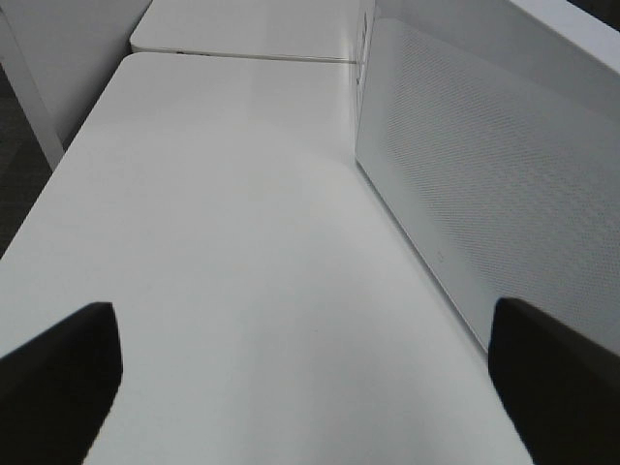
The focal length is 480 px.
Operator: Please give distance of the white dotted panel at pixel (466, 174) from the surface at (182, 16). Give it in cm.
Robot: The distance of the white dotted panel at pixel (466, 174) from the surface at (182, 16) is about 60.4 centimeters.
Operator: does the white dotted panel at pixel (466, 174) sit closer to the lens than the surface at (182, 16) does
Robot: Yes
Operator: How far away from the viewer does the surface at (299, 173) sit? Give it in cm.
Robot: The distance from the camera to the surface at (299, 173) is 52.3 centimeters.
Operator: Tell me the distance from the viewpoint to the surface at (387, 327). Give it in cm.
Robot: Relative to the camera, the surface at (387, 327) sits at a depth of 39.4 centimeters.
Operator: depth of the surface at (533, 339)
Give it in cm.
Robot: The estimated depth of the surface at (533, 339) from the camera is 10.2 centimeters.
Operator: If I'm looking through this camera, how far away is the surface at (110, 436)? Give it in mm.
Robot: The camera sees the surface at (110, 436) at a depth of 333 millimeters.
